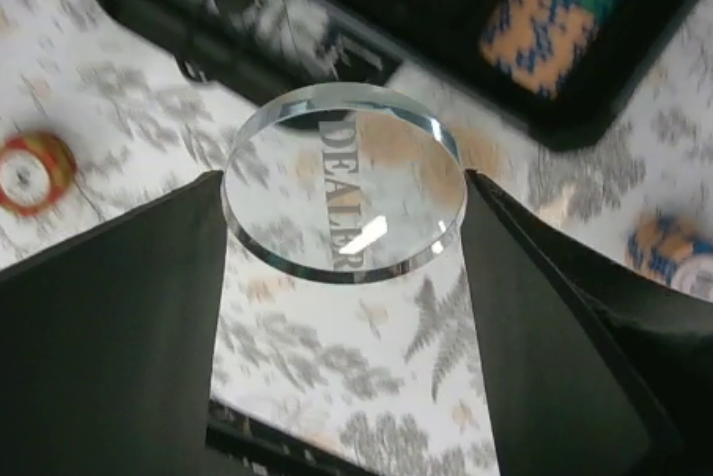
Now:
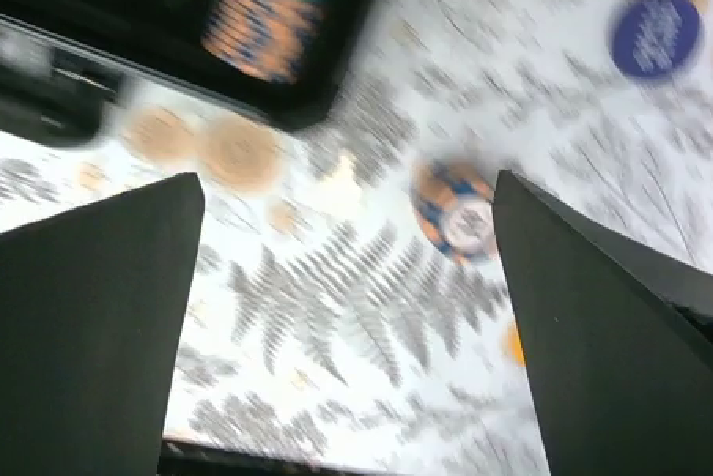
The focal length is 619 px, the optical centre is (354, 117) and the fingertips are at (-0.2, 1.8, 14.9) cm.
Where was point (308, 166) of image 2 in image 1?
[526, 193]
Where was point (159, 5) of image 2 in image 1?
[440, 1]
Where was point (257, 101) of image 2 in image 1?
[523, 113]
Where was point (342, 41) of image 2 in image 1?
[630, 69]
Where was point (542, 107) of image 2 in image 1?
out of view
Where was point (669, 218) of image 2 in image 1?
out of view
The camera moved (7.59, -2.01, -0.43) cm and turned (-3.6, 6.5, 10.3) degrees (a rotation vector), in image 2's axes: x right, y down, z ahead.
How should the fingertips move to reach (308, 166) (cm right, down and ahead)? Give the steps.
In image 1: (526, 193)
Lens distortion: small
With the camera's turn undone = (526, 193) rotated by (3.6, -6.5, -10.3) degrees = (459, 128)
Parallax in x = 459 - 308 = 151 px
Pixels from centre = 459 - 354 = 105 px
Depth = (focal length * move right - pixels from centre * move ahead) / parallax = (619 * 7.59 - 105 * (-0.43)) / 151 = (4698.21 - (-45.15)) / 151 = 4743.36 / 151 = 31.4 cm
Right of the camera = (x - centre x) * depth / focal length = (308 - 354) * 31.4 / 619 = -2.3 cm
Down from the camera = (y - centre y) * depth / focal length = (166 - 117) * 31.4 / 619 = 2.5 cm
From the fingertips = (right, down, depth) - fingertips = (-2.3, 2.5, 31.4) - (-0.2, 1.8, 14.9) = (-2.1, 0.7, 16.5) cm
Between the fingers? no
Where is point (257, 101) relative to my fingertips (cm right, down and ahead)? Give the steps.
In image 1: (523, 113)
Lens distortion: small
With the camera's turn undone = (523, 113) rotated by (3.6, -6.5, -10.3) degrees = (444, 51)
Parallax in x = 444 - 257 = 187 px
Pixels from centre = 444 - 354 = 90 px
Depth = (focal length * move right - pixels from centre * move ahead) / parallax = (619 * 7.59 - 90 * (-0.43)) / 187 = (4698.21 - (-38.7)) / 187 = 4736.91 / 187 = 25.3 cm
Right of the camera = (x - centre x) * depth / focal length = (257 - 354) * 25.3 / 619 = -4.0 cm
Down from the camera = (y - centre y) * depth / focal length = (101 - 117) * 25.3 / 619 = -0.7 cm
From the fingertips = (right, down, depth) - fingertips = (-4.0, -0.7, 25.3) - (-0.2, 1.8, 14.9) = (-3.8, -2.5, 10.4) cm
Between the fingers? no
